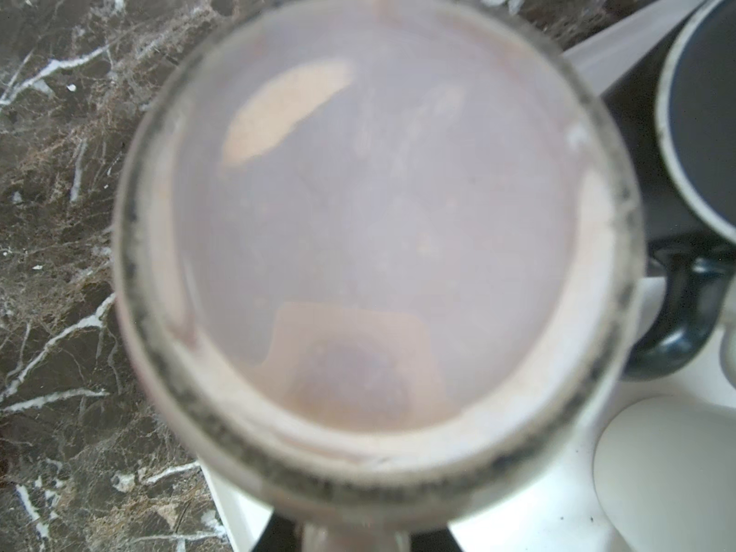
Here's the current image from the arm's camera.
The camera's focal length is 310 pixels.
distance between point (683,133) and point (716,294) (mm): 47
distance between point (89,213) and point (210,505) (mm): 202
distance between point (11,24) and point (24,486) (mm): 312
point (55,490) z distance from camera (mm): 199
